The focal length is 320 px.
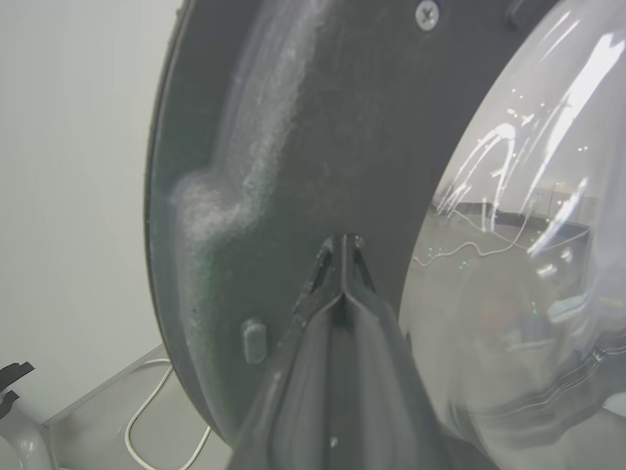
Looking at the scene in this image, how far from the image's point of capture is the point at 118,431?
2.428ft

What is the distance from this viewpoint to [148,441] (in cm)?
70.3

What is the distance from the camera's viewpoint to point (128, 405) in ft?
2.607

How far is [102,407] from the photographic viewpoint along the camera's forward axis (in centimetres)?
80.0

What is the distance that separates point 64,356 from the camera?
2.294 ft

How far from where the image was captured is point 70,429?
29.75 inches
